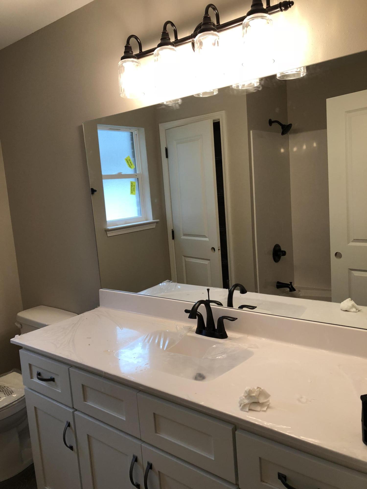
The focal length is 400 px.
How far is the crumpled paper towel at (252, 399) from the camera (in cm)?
112.8
